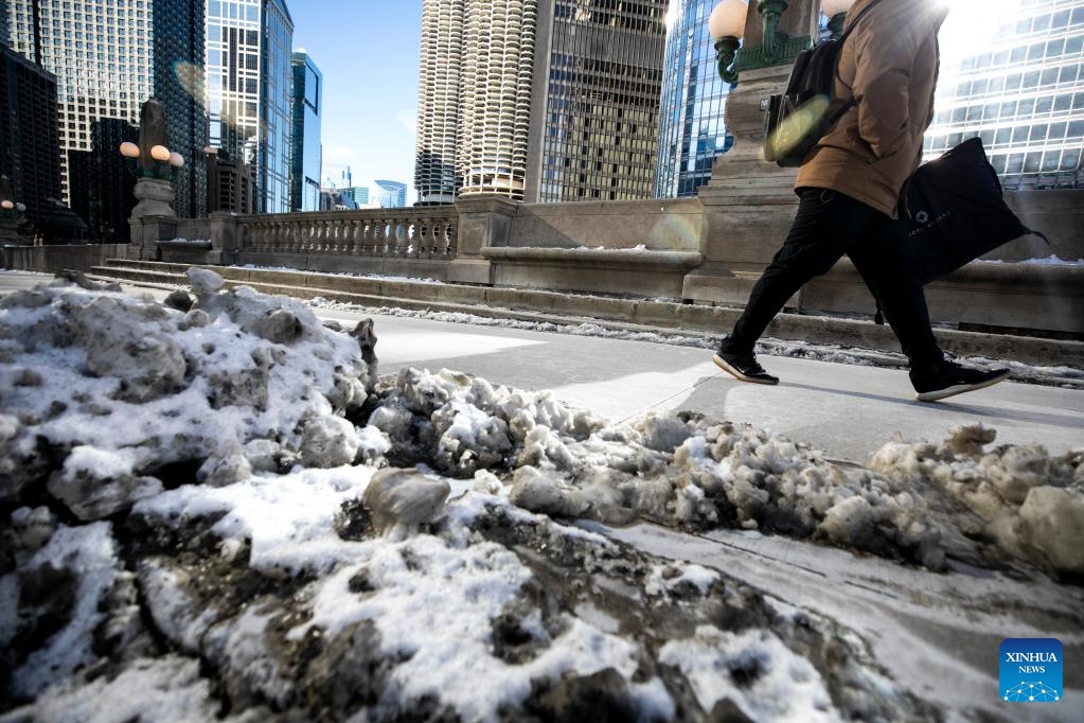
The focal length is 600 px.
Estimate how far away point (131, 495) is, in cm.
87.3
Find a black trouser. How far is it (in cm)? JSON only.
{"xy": [821, 251], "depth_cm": 174.5}
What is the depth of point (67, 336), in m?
1.039
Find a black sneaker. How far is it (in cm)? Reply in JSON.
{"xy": [952, 381], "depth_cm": 173.9}
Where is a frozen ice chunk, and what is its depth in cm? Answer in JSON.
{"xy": [404, 500], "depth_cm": 86.8}
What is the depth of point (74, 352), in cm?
102.3
